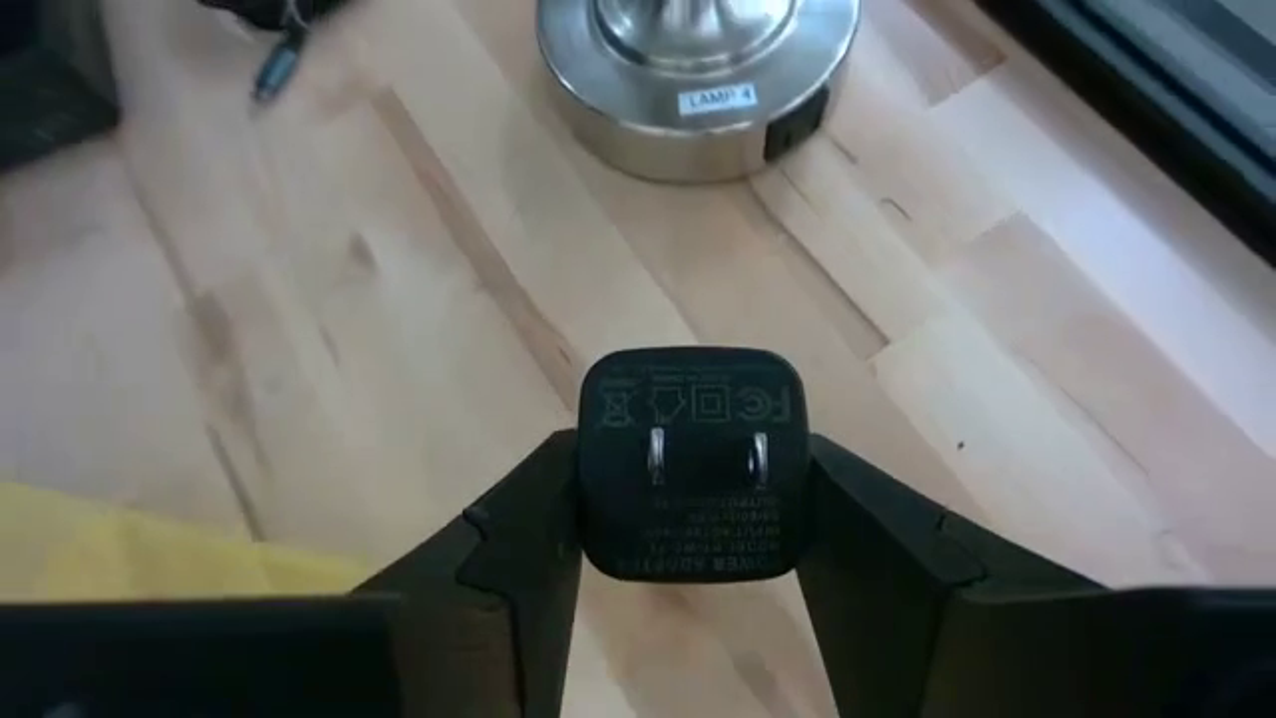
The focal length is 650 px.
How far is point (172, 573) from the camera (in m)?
0.23
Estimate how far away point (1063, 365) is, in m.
0.23
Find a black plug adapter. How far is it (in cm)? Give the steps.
Pixel: (688, 465)
Edges: (692, 348), (692, 583)
Size in the image = 583 - 348 = 235 px
Real size: about 3.3 cm
Distance from the camera = focal length * real size / size in the image = 650 * 3.3 / 235 = 9.1 cm
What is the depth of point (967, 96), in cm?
26.3
